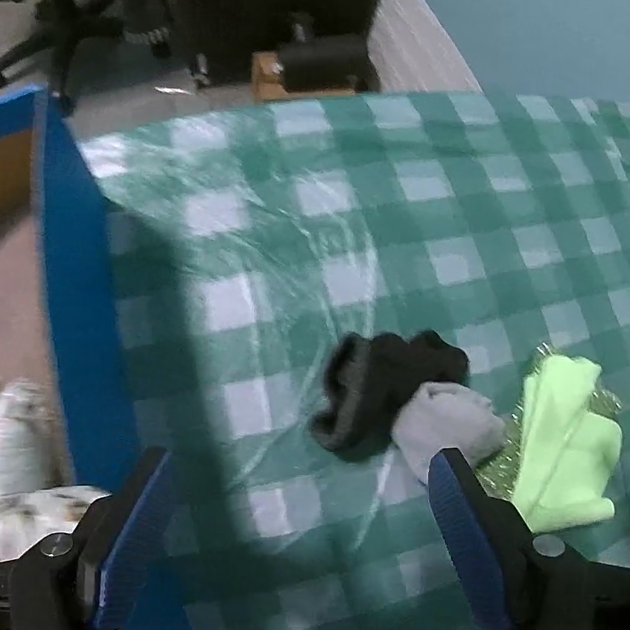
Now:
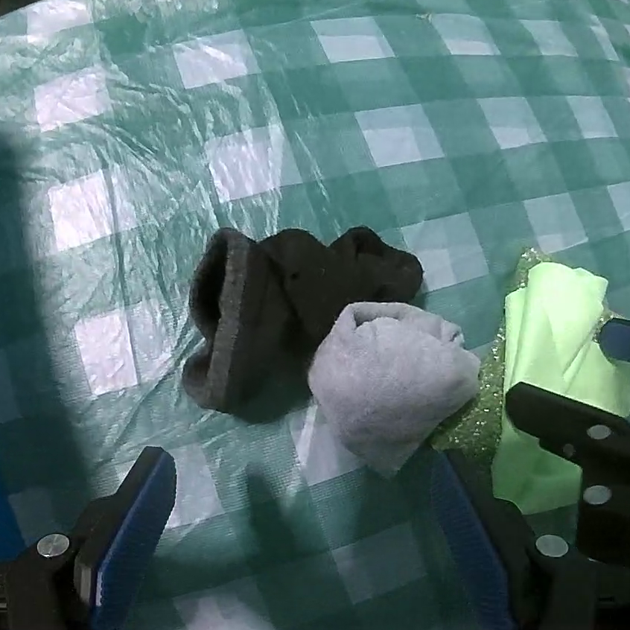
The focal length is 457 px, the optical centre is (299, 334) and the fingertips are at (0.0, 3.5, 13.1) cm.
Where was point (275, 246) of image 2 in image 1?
[381, 345]
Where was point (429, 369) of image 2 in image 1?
[472, 428]
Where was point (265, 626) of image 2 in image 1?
[344, 613]
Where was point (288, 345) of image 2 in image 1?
[386, 410]
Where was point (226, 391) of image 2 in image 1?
[345, 439]
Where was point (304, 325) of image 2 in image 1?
[397, 397]
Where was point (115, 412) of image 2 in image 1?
[252, 449]
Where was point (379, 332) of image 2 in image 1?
[442, 402]
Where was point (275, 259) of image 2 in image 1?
[382, 354]
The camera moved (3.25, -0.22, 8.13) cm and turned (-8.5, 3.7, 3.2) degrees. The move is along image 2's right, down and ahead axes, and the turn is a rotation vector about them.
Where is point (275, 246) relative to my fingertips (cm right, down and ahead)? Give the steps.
Match in image 1: (381, 345)
Lens distortion: small
Without the rotation = (381, 345) rotated by (8.5, -3.7, -3.2) degrees = (350, 273)
Parallax in x = 350 − 275 = 75 px
Pixels from centre = 350 − 299 = 51 px
Depth = (focal length × move right − pixels from centre × move ahead) / parallax = (457 × 3.25 − 51 × 8.13) / 75 = (1485.25 − 414.63) / 75 = 1070.62 / 75 = 14.3 cm
Right of the camera = (x − centre x) × depth / focal length = (275 − 299) × 14.3 / 457 = -0.8 cm
Down from the camera = (y − centre y) × depth / focal length = (246 − 334) × 14.3 / 457 = -2.8 cm
Offset = (right, down, depth) − fingertips = (-0.8, -2.8, 14.3) − (0.0, 3.5, 13.1) = (-0.8, -6.3, 1.2) cm
Between the fingers? no
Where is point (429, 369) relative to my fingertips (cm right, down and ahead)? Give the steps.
Match in image 1: (472, 428)
Lens distortion: too large to triangulate
Depth ≈ 13.6 cm
Right of the camera = (x − centre x) × depth / focal length = (429 − 299) × 13.6 / 457 = 3.9 cm
Down from the camera = (y − centre y) × depth / focal length = (369 − 334) × 13.6 / 457 = 1.0 cm
Offset = (right, down, depth) − fingertips = (3.9, 1.0, 13.6) − (0.0, 3.5, 13.1) = (3.9, -2.5, 0.5) cm
Between the fingers? no
